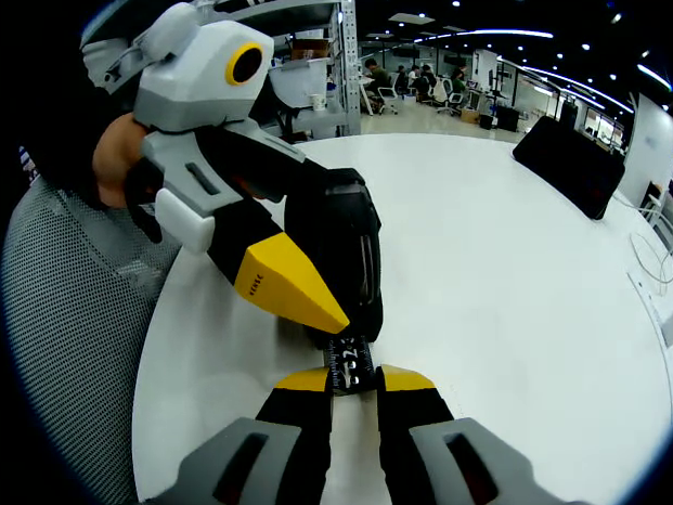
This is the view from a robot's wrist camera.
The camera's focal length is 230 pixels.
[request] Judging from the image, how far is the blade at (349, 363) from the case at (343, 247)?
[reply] Approximately 6.5 cm
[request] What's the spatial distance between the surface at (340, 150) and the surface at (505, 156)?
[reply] Approximately 33.6 cm
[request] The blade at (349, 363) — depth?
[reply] Approximately 11.6 cm
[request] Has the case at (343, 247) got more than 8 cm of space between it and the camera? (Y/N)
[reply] Y
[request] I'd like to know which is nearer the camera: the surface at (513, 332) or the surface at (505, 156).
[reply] The surface at (513, 332)
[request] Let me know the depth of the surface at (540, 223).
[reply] Approximately 19.5 cm
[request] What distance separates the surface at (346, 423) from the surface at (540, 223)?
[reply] Approximately 28.9 cm
